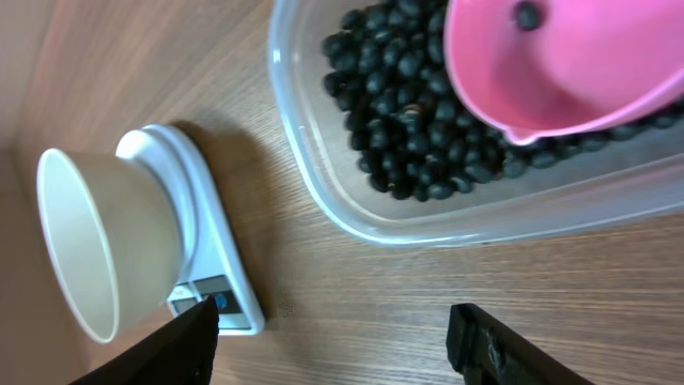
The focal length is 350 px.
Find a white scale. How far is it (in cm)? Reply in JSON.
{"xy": [155, 145], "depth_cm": 30.6}
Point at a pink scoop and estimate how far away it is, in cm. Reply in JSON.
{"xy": [573, 76], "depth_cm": 11.6}
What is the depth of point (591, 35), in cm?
11.2
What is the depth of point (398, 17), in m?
0.143
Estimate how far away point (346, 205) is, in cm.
14.5
